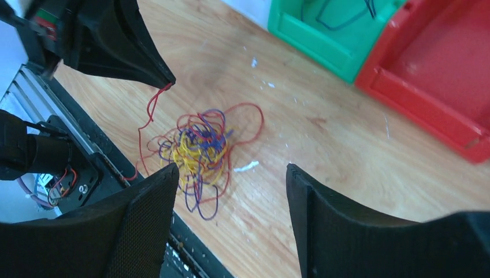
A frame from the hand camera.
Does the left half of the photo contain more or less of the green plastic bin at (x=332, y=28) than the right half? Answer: Less
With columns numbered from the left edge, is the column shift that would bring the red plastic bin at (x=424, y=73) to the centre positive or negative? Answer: Negative
